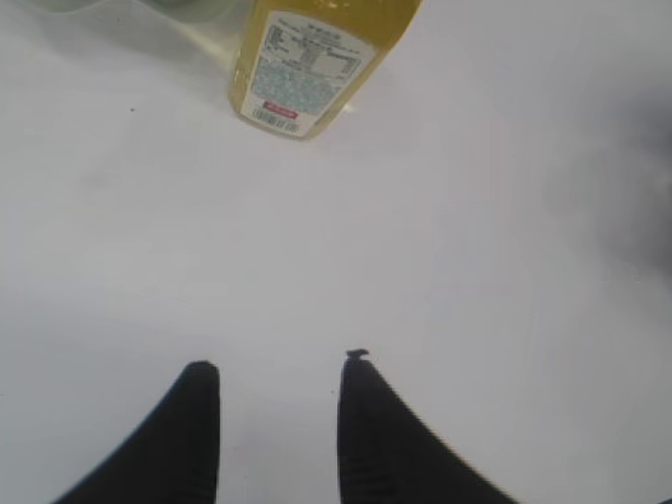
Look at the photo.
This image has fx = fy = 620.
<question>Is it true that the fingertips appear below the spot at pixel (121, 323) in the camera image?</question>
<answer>Yes.</answer>
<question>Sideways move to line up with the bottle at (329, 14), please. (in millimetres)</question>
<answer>Around 18 millimetres right.</answer>
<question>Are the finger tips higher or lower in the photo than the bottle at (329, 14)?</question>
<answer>In the photo, the finger tips appear lower than the bottle at (329, 14).</answer>
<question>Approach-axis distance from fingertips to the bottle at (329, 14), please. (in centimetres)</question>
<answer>Roughly 13 centimetres.</answer>
